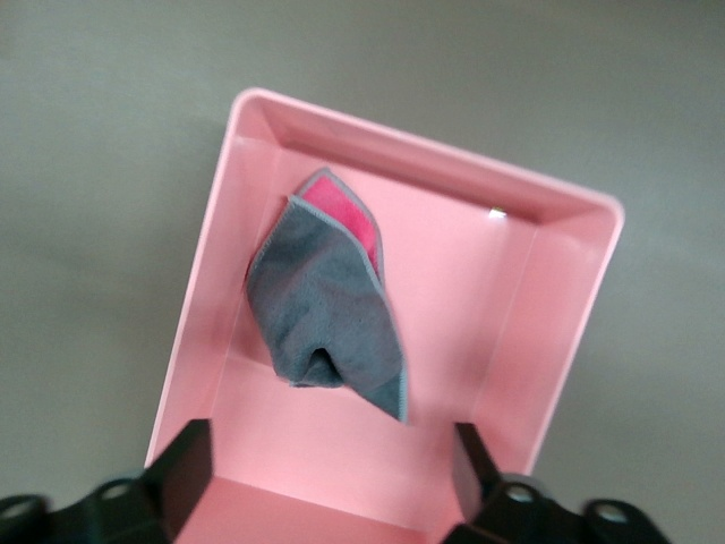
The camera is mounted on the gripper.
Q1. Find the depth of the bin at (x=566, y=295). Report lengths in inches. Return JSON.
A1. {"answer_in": 11.6}

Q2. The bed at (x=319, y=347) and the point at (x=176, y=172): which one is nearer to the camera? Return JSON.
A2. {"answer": null}

